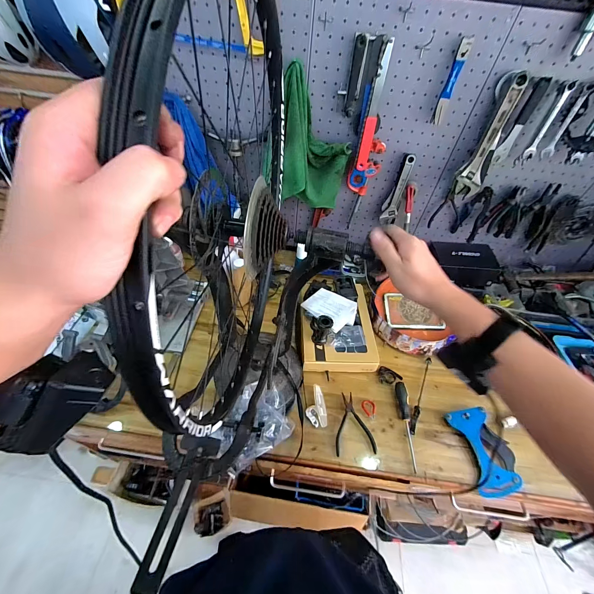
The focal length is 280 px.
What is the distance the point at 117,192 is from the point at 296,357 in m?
0.740

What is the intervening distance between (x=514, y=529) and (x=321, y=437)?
52.28 inches

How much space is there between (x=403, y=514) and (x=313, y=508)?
1.159ft

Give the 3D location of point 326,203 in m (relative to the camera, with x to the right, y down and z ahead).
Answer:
(0.102, -0.322, 0.959)

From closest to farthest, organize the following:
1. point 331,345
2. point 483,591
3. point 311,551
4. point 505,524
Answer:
point 311,551 → point 331,345 → point 483,591 → point 505,524

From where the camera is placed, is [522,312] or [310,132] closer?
[310,132]

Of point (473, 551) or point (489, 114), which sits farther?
point (473, 551)

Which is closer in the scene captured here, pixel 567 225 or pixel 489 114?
pixel 489 114

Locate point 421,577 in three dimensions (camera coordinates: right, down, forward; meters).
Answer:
(0.529, 1.194, 1.181)

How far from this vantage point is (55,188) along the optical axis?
0.115m

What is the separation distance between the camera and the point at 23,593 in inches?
40.25

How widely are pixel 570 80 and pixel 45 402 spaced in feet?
3.654

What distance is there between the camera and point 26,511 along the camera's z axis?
1.166 m

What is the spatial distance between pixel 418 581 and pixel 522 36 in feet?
6.184

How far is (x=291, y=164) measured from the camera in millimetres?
823

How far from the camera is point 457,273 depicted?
3.479ft

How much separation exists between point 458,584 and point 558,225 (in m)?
1.503

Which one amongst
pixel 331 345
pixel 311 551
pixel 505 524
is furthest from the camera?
pixel 505 524

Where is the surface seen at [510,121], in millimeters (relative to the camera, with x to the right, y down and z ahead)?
(566, -465, 734)

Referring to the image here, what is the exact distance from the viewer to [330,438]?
0.706 metres

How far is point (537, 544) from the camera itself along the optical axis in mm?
1224

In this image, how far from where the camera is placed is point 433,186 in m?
0.915

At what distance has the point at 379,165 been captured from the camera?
2.837 ft
